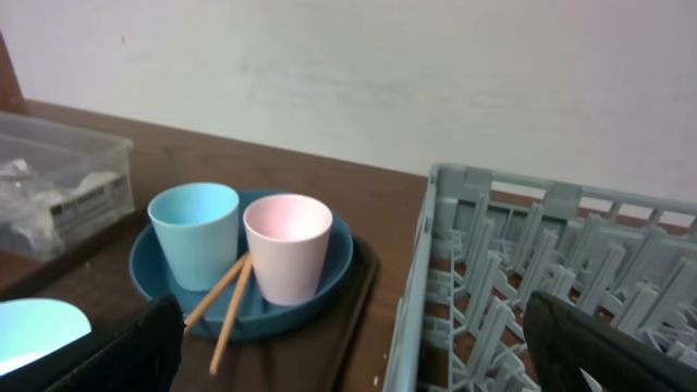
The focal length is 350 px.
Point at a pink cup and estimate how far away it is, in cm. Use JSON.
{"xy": [286, 218], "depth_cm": 33.3}
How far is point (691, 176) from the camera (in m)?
0.488
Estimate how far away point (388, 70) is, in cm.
55.4
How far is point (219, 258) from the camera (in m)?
0.309
